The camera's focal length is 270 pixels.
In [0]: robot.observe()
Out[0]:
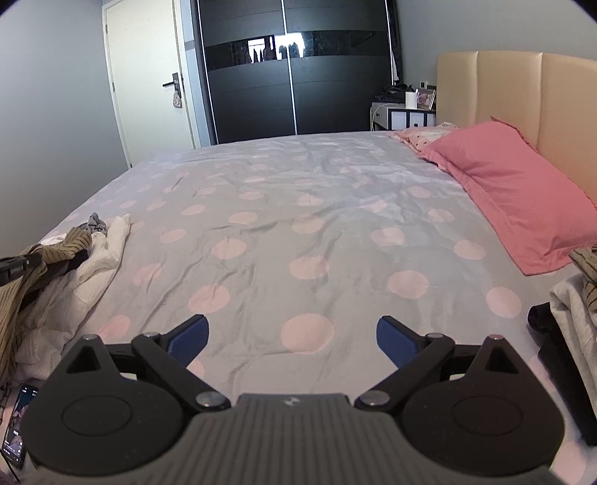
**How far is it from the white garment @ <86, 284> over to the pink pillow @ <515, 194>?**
98.0 centimeters.

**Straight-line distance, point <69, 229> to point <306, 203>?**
85.8 centimeters.

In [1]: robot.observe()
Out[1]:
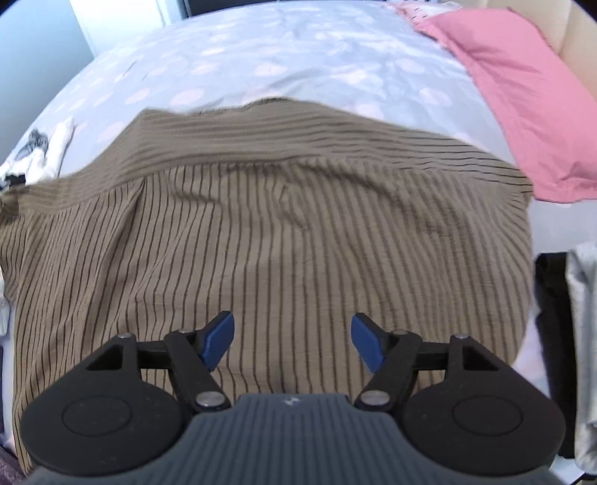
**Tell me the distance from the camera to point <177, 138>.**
33.3 centimeters.

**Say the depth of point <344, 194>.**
28.5 centimeters.

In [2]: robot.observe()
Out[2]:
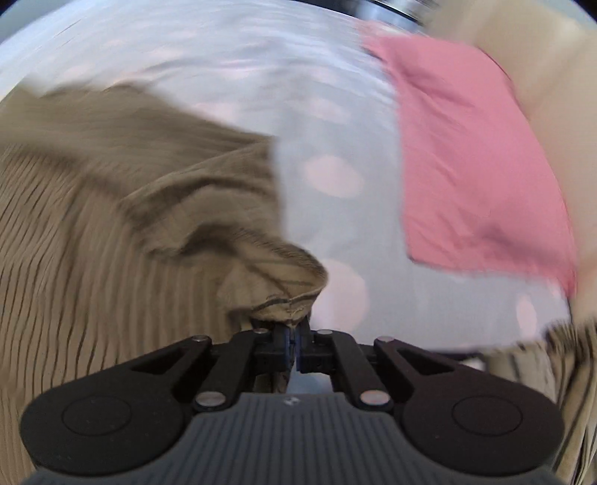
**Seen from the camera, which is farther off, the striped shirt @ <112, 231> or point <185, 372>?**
The striped shirt @ <112, 231>.

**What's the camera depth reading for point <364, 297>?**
24.5 centimeters.

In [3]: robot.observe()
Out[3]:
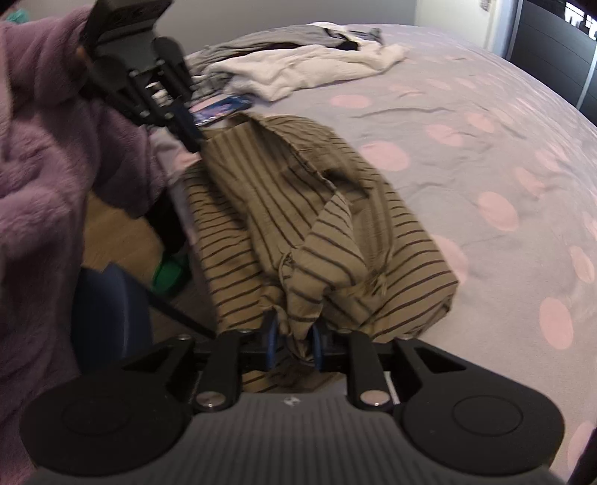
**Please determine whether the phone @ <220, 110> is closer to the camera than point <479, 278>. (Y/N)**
N.

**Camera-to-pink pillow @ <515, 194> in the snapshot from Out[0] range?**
52.8 centimeters.

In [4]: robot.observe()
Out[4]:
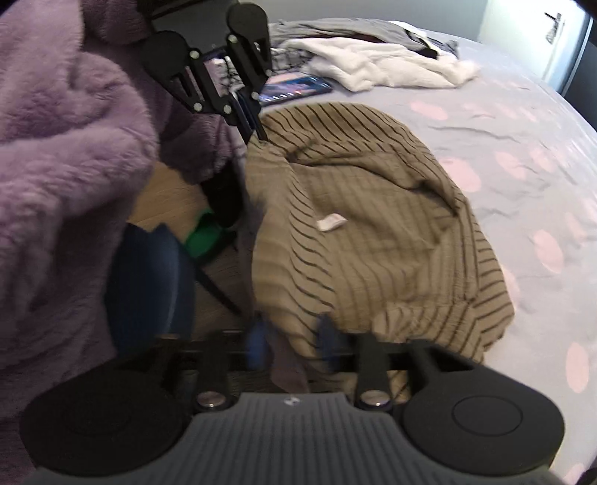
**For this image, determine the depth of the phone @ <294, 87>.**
43.6 centimeters.

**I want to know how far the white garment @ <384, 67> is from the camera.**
43.6 centimeters.

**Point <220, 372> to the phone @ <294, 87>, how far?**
48.8 centimeters.

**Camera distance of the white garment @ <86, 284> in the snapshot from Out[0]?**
43.1 centimeters.

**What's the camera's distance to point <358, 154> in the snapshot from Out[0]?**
105.8 centimeters.

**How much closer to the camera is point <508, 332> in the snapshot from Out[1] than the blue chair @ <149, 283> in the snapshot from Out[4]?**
8.1 centimeters.

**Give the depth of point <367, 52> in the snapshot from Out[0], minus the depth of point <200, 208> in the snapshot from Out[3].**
158.6 centimeters.

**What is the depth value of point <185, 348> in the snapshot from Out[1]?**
7.9 centimeters.

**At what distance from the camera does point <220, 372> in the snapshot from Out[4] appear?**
6.5 centimeters.

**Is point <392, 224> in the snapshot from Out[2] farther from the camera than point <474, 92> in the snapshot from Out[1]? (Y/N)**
N.

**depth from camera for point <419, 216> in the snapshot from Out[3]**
30.8 centimeters.

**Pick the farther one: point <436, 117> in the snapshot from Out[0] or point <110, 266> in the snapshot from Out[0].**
Point <436, 117> in the snapshot from Out[0].

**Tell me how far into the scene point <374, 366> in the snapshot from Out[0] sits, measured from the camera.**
30.0 centimeters.

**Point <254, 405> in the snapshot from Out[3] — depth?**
5.4 centimeters.

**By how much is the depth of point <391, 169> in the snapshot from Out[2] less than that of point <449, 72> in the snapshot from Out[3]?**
26.3 centimeters.

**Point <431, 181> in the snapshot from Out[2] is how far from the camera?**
33.8 centimeters.

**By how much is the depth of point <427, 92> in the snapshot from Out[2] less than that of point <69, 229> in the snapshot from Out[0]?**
36.0 centimeters.

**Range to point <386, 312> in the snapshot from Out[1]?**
22.7 centimeters.

